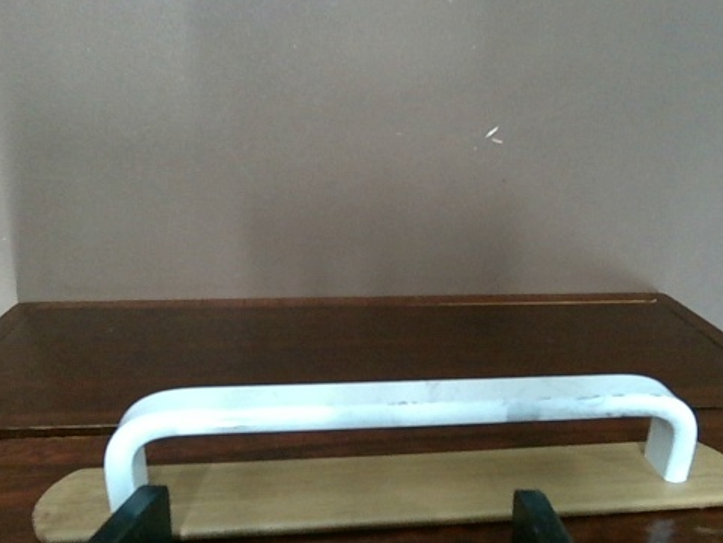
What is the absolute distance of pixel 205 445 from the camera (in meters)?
0.185

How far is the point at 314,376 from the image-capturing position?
233 millimetres

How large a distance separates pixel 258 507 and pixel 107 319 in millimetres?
157

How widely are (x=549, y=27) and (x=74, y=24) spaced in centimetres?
21.1

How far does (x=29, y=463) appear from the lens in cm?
17.8

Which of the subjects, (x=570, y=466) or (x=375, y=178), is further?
(x=375, y=178)

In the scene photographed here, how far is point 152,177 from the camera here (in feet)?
0.924

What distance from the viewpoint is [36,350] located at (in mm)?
249

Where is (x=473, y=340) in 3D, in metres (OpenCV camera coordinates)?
(0.052, 0.032, 0.269)

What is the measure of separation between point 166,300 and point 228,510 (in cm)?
16.5

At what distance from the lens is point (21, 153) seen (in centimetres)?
27.2

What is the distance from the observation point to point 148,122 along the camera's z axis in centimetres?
27.3

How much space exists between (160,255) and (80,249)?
3.8 cm

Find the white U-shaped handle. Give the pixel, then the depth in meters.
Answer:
(393, 408), 0.154 meters

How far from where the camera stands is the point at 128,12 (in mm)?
257

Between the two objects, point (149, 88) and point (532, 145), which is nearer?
point (149, 88)

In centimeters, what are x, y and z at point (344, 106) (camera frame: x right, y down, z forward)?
(-0.8, -7.7, 27.9)

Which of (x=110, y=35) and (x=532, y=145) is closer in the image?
(x=110, y=35)
